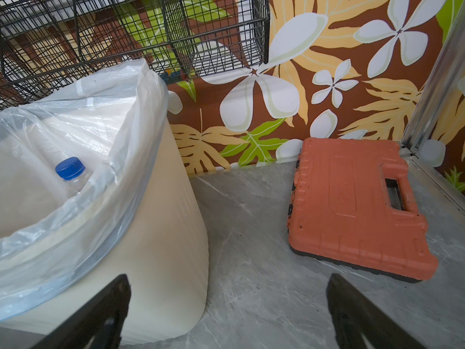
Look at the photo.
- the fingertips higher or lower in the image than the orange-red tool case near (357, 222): lower
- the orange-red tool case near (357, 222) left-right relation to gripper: right
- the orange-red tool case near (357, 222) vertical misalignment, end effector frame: down by 4.6 inches
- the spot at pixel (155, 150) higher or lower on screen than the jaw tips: higher
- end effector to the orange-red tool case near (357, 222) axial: 7.3 inches
